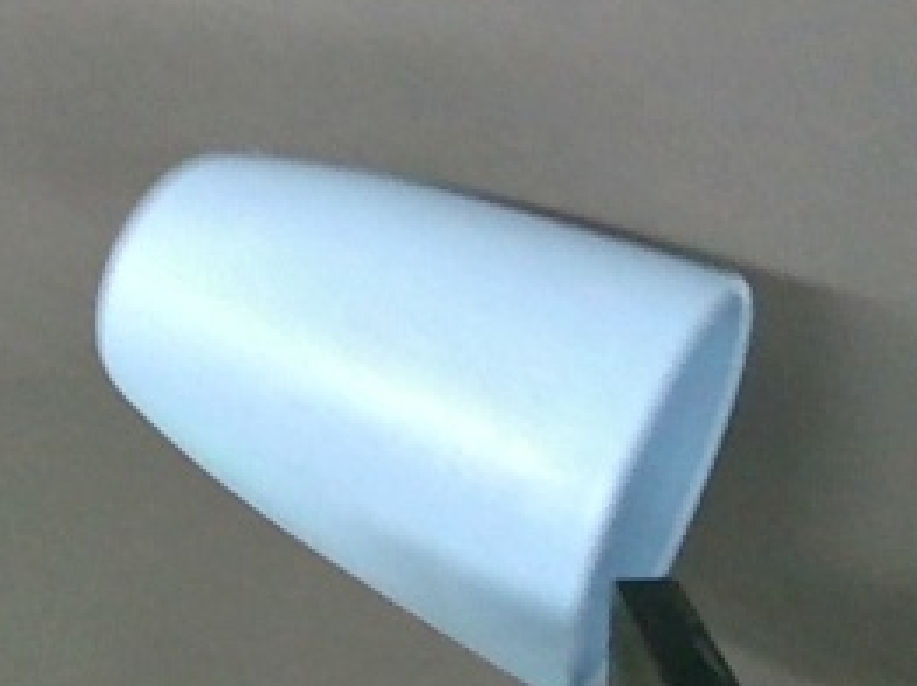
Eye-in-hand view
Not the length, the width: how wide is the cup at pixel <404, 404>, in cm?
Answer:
7 centimetres.
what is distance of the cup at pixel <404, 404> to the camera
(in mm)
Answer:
214 millimetres.
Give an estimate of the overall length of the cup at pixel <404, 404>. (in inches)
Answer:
5 inches.
